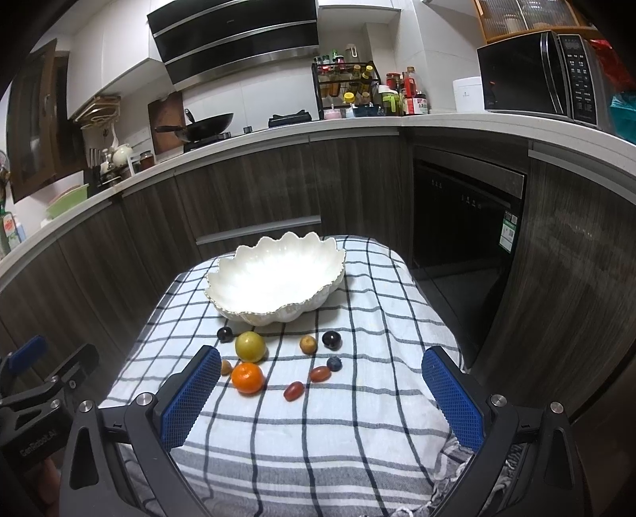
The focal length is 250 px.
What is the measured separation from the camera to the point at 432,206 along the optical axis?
30.85 inches

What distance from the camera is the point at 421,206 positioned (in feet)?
2.873

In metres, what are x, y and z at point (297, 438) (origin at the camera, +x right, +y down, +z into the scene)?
(-0.029, 0.191, 0.238)

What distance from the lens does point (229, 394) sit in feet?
0.985

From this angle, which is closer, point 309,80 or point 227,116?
point 227,116

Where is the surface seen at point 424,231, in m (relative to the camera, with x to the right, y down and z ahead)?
(0.408, -0.171, 0.906)

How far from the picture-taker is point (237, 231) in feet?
3.316

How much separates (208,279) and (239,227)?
0.602 m

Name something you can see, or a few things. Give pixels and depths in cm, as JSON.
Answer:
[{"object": "dark round plums", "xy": [331, 339], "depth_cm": 35.0}, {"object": "small blue berry", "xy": [334, 363], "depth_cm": 31.9}, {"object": "reddish oval fruits", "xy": [293, 391], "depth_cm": 28.9}]

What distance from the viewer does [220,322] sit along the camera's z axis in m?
0.442

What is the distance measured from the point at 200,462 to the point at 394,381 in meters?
0.264

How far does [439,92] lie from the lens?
739mm

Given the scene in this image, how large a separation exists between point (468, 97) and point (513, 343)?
86.4 cm

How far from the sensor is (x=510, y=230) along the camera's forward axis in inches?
15.64

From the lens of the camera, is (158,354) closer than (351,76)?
Yes

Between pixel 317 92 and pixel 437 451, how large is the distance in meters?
1.449

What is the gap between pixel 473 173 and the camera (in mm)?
486

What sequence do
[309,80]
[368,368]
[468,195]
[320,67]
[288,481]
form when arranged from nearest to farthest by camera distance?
1. [288,481]
2. [368,368]
3. [468,195]
4. [320,67]
5. [309,80]
